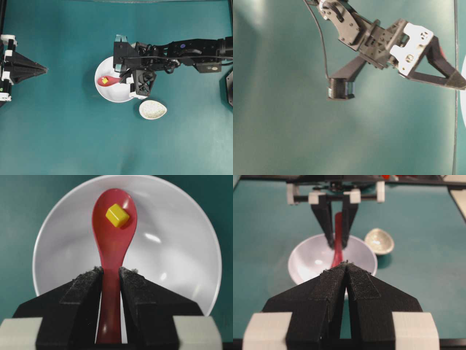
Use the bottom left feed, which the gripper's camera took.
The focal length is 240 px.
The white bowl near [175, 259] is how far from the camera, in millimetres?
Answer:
Approximately 233 mm.
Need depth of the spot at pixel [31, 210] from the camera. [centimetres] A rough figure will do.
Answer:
It's about 27 cm away.
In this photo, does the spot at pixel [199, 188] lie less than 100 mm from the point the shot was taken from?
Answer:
no
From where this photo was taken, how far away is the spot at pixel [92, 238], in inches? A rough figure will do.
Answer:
Around 10 in.
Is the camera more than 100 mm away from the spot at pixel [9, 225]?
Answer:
yes
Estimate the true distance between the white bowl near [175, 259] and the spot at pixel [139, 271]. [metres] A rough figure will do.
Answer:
Straight line: 0.04 m.
